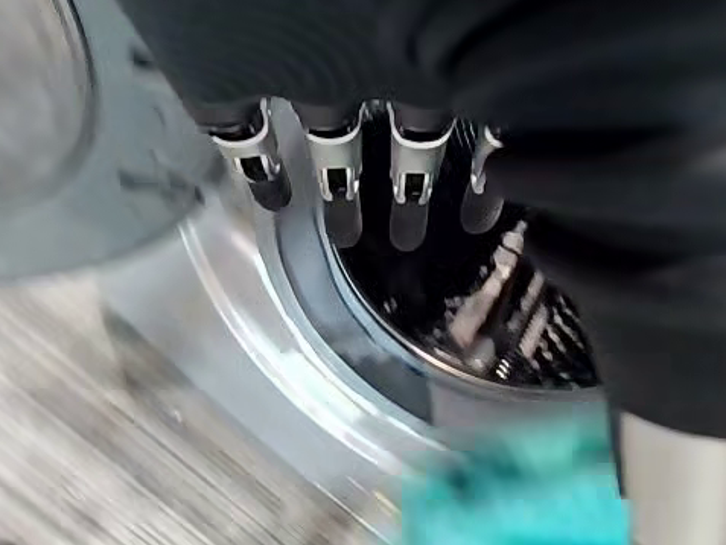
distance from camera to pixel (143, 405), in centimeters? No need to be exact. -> around 56 centimeters
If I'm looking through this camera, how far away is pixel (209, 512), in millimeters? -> around 546 millimeters
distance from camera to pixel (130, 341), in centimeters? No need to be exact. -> around 58 centimeters
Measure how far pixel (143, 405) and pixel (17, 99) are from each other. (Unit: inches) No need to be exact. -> around 16 inches
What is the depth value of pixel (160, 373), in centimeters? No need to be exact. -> around 58 centimeters
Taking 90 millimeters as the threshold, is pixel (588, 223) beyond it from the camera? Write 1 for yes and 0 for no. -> 0
